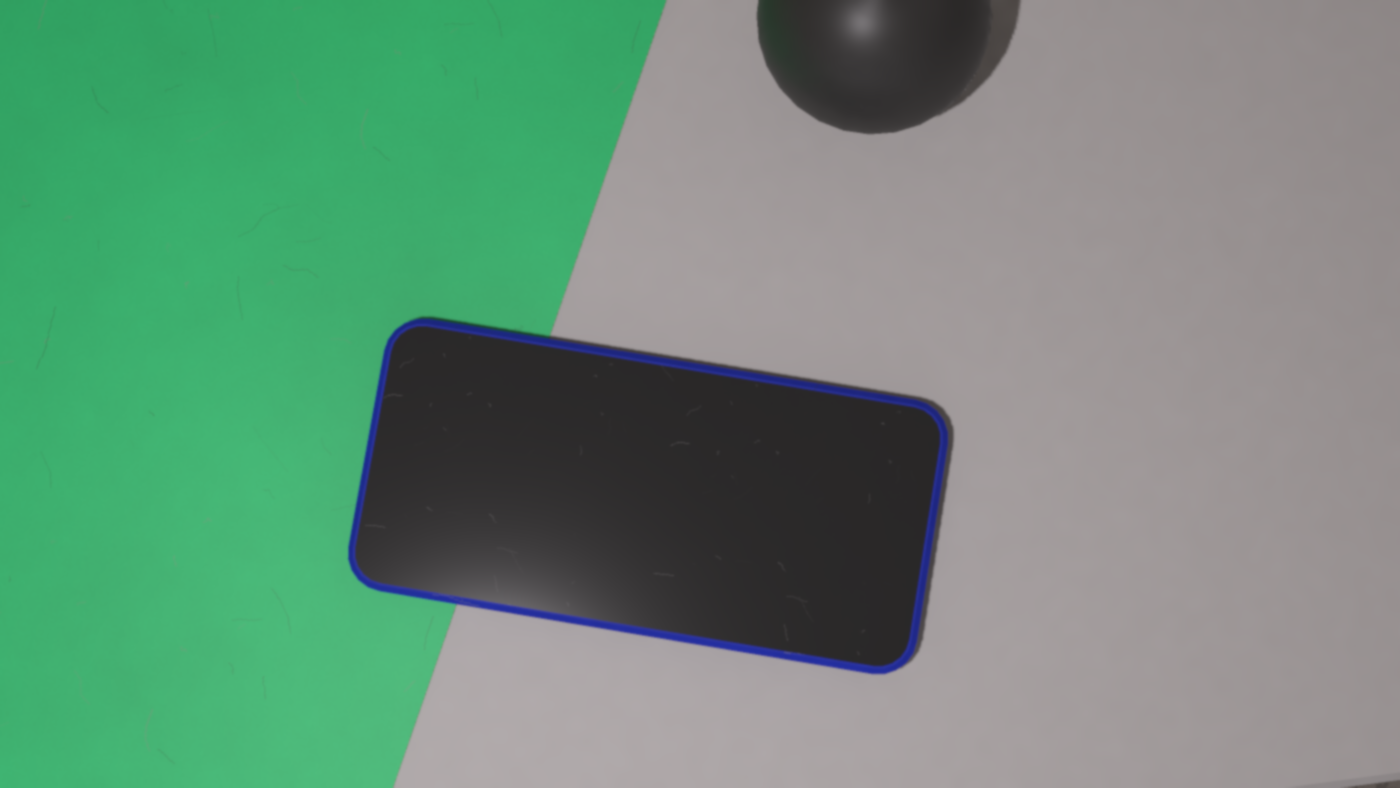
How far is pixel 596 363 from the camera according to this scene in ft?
1.852

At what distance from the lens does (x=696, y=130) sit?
580 millimetres

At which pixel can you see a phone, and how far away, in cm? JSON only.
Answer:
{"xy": [649, 496], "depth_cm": 56.1}

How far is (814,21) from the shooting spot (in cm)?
53.0

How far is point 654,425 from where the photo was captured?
22.17 inches

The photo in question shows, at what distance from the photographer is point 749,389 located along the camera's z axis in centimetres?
56.4

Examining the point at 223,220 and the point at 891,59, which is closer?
the point at 891,59

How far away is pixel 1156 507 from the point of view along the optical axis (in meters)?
0.570

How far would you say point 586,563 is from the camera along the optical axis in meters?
0.560

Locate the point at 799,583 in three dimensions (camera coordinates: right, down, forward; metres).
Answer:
(0.024, 0.046, 0.559)

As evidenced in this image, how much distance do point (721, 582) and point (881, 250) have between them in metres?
0.093

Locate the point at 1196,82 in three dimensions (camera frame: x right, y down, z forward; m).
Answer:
(0.126, -0.079, 0.581)

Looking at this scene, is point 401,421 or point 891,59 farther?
point 401,421

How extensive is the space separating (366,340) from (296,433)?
0.095ft

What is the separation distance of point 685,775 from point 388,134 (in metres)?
0.177

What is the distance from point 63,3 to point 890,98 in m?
0.214

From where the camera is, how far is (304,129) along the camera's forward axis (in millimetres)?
579
